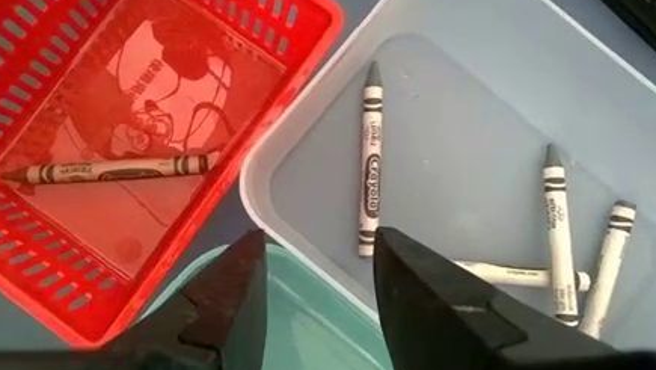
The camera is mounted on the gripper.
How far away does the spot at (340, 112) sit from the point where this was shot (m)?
About 0.230 m.
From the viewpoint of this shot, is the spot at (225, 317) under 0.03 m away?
No.
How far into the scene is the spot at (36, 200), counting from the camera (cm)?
The depth is 20.8 cm.
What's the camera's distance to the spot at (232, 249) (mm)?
About 92 mm.
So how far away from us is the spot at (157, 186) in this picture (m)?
It's about 0.216 m away.
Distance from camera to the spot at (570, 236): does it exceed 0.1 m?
Yes.
